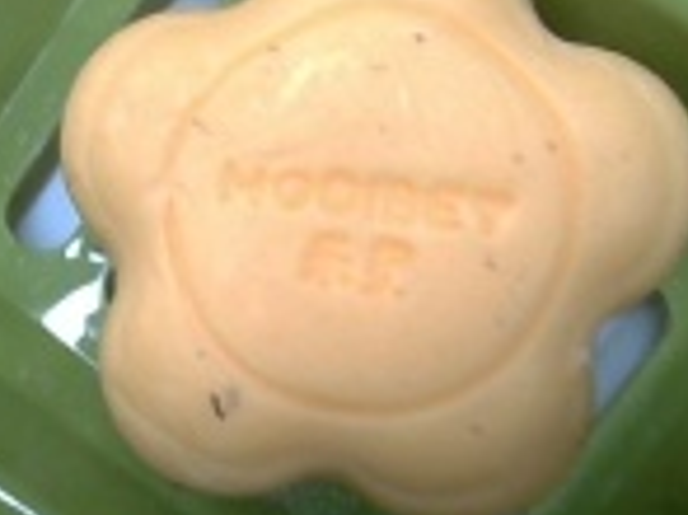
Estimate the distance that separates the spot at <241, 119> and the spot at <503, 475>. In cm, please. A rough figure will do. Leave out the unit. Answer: 4
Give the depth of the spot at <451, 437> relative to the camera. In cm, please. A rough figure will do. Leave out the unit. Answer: 10
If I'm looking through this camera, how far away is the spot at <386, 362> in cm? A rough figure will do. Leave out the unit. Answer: 10
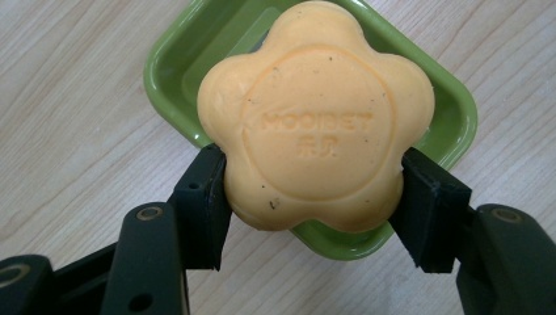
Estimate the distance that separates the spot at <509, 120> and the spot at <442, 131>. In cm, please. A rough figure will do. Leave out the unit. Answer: 6
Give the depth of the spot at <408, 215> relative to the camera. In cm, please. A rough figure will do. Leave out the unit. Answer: 8
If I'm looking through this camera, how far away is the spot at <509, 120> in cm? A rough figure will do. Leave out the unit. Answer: 15
